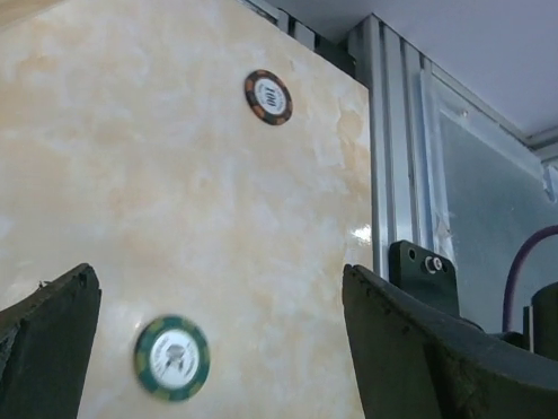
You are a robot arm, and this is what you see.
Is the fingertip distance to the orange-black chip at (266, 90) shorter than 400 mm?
yes
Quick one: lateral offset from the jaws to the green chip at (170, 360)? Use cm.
left by 2 cm
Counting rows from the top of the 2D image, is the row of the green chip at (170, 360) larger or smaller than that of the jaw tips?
larger
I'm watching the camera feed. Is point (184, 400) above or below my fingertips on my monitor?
below
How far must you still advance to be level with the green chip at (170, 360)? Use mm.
approx. 14 mm
